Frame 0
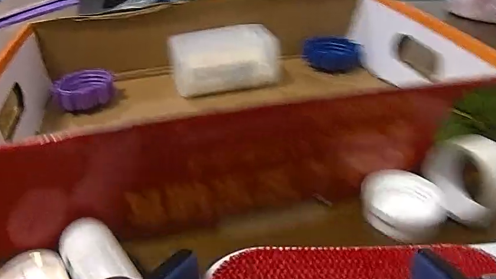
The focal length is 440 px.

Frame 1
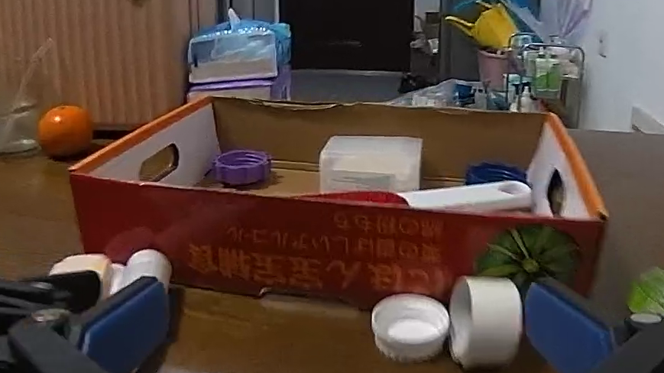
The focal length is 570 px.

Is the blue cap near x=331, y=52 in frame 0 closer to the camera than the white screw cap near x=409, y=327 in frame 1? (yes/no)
no

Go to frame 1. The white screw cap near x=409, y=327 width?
4 cm

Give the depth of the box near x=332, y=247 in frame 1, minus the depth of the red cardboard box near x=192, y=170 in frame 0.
11 cm

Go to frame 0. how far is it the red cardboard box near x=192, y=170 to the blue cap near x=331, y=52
24 cm

